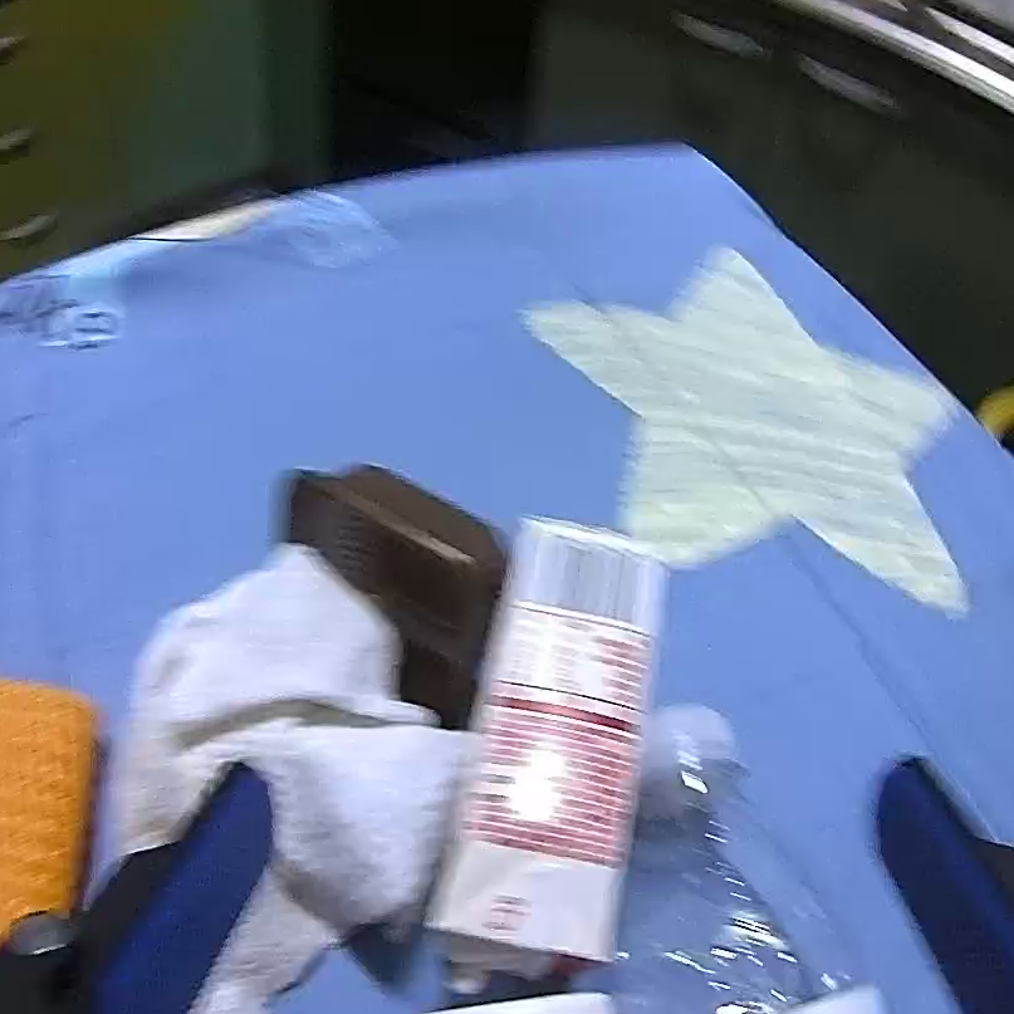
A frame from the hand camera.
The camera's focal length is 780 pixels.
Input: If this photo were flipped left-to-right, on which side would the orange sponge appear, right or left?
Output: right
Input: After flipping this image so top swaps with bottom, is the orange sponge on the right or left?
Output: left
